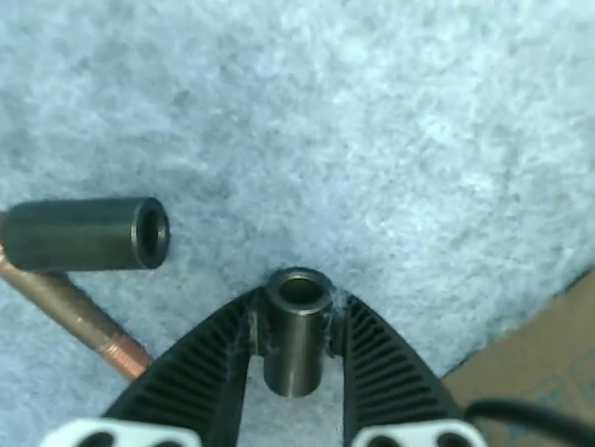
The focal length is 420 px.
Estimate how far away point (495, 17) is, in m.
0.082
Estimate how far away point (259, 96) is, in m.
0.092
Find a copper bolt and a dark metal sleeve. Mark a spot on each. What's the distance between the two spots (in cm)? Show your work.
Copper bolt: at (79, 316), depth ~ 11.9 cm
Dark metal sleeve: at (297, 341), depth ~ 10.8 cm
Difference in the image plane ~ 6.2 cm
Depth difference = 11.9 - 10.8 = 1.1 cm
Straight-line distance = sqrt(difference in the image plane**2 + depth difference**2) = sqrt(6.2**2 + 1.1**2) = 6.3 cm
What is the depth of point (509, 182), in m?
0.100
